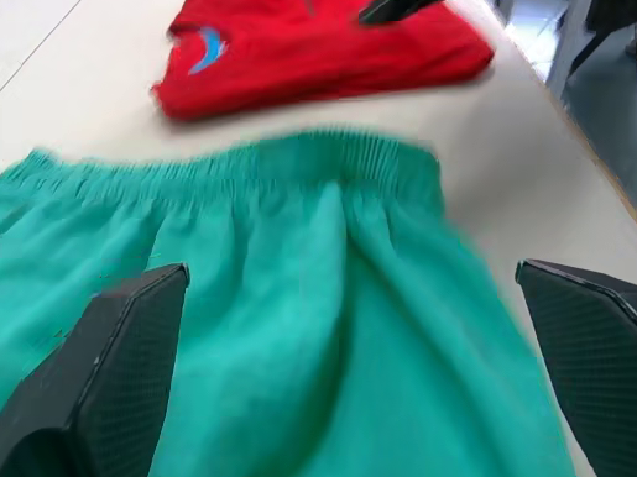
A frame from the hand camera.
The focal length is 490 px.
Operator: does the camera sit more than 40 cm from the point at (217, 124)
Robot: No
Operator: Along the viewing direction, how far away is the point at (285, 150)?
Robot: 23.1 cm
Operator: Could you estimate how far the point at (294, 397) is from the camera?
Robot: 14.9 cm
